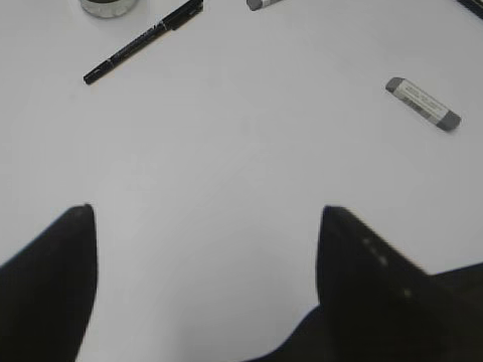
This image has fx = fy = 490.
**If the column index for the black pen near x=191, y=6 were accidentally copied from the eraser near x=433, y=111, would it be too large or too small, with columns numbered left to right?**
Too large

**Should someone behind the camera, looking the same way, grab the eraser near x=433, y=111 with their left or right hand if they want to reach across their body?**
Left

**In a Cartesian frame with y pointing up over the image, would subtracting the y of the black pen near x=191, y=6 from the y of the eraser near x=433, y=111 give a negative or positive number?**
Negative

